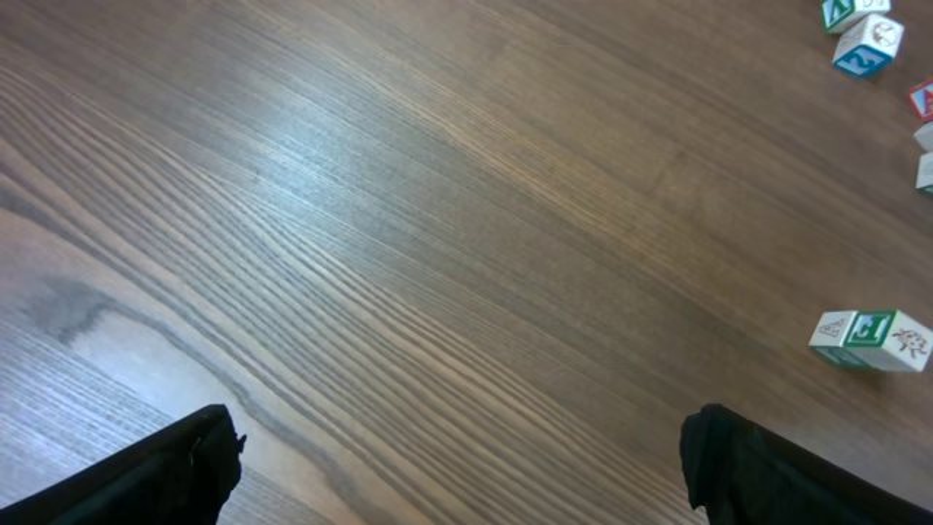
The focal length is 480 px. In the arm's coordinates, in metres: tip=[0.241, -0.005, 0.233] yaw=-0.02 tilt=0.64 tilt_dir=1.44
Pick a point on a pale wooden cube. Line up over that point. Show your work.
Pale wooden cube: pixel (876, 340)
Spot straight below the gripper: (438, 371)
Gap right in the image ≈ 0.286 m
Gap up in the image ≈ 0.025 m
Image right, in the arm's axes = (cos(yaw), sin(yaw)) = (cos(-0.02), sin(-0.02)) = (1.000, -0.020)
Image up, in the arm's axes = (-sin(yaw), cos(yaw)) = (0.020, 1.000)
Move = gap right × image right + gap up × image up = 0.286 × (1.000, -0.020) + 0.025 × (0.020, 1.000) = (0.286, 0.019) m
Goal = tip + move = (0.241, -0.005) + (0.286, 0.019) = (0.527, 0.014) m
Distance to move = √(0.286² + 0.019²) = 0.287 m
Lined up before moving (within 0.02 m)? 0.287 ≥ 0.02, so no
